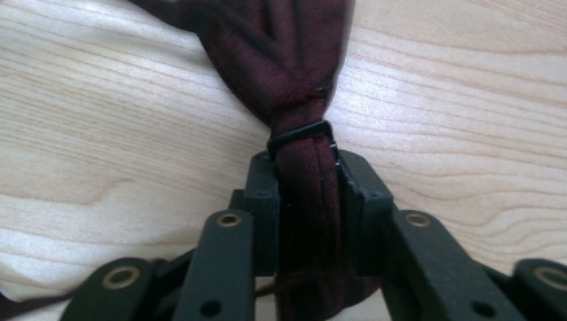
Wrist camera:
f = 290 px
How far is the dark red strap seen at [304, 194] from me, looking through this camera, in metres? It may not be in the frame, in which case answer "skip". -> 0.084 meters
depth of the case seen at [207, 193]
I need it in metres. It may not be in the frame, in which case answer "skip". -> skip
Depth estimate for the point at [379, 125], please. I need it in metres. -> 0.112 meters
